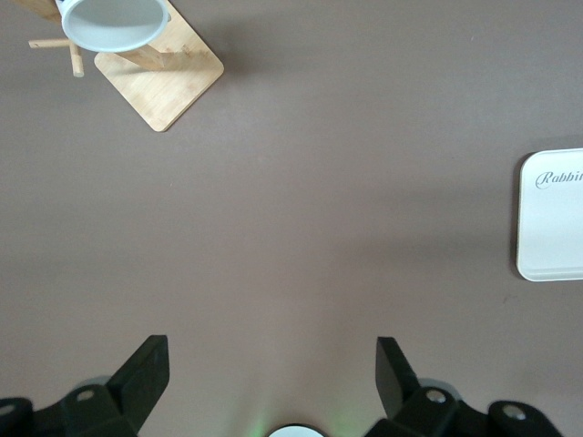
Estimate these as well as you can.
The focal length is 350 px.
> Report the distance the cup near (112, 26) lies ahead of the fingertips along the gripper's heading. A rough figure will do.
It's 18 centimeters.
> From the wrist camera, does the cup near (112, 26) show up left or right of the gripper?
The cup near (112, 26)? left.
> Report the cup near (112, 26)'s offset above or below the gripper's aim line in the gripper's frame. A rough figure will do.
It's 23 centimeters up.
